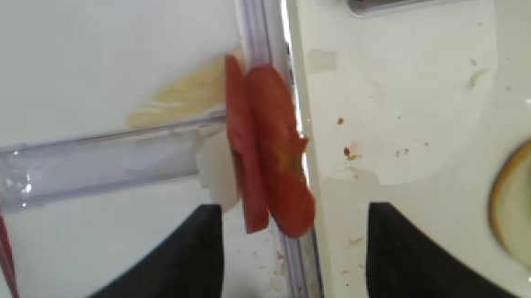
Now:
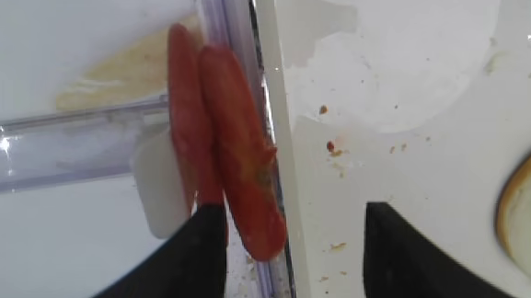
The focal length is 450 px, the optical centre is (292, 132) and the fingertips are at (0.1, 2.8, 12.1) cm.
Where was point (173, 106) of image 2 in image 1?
[229, 112]
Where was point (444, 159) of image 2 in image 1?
[441, 161]
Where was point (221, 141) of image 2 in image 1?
[262, 142]
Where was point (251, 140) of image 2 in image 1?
[289, 135]
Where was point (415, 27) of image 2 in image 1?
[412, 52]
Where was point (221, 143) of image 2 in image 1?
[262, 143]
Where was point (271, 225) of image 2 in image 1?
[304, 205]
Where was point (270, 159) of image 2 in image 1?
[304, 147]
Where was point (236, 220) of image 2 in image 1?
[272, 207]
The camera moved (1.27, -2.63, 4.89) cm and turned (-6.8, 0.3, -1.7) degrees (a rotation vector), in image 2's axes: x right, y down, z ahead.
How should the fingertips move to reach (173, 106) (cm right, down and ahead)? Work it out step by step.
In image 1: (229, 112)
Lens distortion: small
Without the rotation = (229, 112) rotated by (6.8, -0.3, 1.7) degrees = (227, 56)
Parallax in x = 227 − 173 = 54 px
Pixels from centre = 227 − 292 = -65 px
Depth = (focal length × move right − pixels from centre × move ahead) / parallax = (450 × 1.27 − (-65) × 4.89) / 54 = (571.5 − (-317.85)) / 54 = 889.35 / 54 = 16.5 cm
Right of the camera = (x − centre x) × depth / focal length = (173 − 292) × 16.5 / 450 = -4.4 cm
Down from the camera = (y − centre y) × depth / focal length = (106 − 132) × 16.5 / 450 = -1.0 cm
From the fingertips = (right, down, depth) − fingertips = (-4.4, -1.0, 16.5) − (0.1, 2.8, 12.1) = (-4.5, -3.8, 4.4) cm
Between the fingers? no
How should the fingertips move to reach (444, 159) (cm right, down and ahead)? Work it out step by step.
In image 1: (441, 161)
Lens distortion: small
Without the rotation = (441, 161) rotated by (6.8, -0.3, 1.7) degrees = (438, 112)
Parallax in y = 112 − 159 = -47 px
Pixels from centre = 112 − 132 = -20 px
Depth = (focal length × move down − pixels from centre × move ahead) / parallax = (450 × (-2.63) − (-20) × 4.89) / (-47) = (-1183.5 − (-97.8)) / (-47) = -1085.7 / (-47) = 23.1 cm
Right of the camera = (x − centre x) × depth / focal length = (444 − 292) × 23.1 / 450 = 7.8 cm
Down from the camera = (y − centre y) × depth / focal length = (159 − 132) × 23.1 / 450 = 1.4 cm
From the fingertips = (right, down, depth) − fingertips = (7.8, 1.4, 23.1) − (0.1, 2.8, 12.1) = (7.7, -1.4, 11.0) cm
Between the fingers? no
